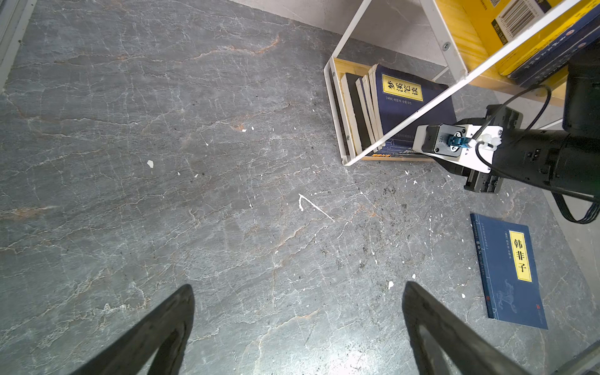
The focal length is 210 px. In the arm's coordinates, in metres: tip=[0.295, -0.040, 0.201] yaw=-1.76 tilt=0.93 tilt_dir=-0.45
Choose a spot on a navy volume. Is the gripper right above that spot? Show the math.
Navy volume: at (402, 89)
Spot straight below the gripper: (248, 288)
Error right in the image ~ 0.225 m
Error up in the image ~ 0.284 m
Image right, in the arm's axes = (cos(yaw), sin(yaw)) = (cos(-1.76), sin(-1.76)) = (-0.188, -0.982)
Image up, in the arm's axes = (-sin(yaw), cos(yaw)) = (0.982, -0.188)
Move = error right * image right + error up * image up = 0.225 * (-0.188, -0.982) + 0.284 * (0.982, -0.188) = (0.237, -0.274) m
Target = tip + move = (0.295, -0.040) + (0.237, -0.274) = (0.532, -0.314) m
Distance to move = sqrt(0.237**2 + (-0.274)**2) = 0.362 m
Lined up (within 0.02 m)? 0.362 >= 0.02, so no
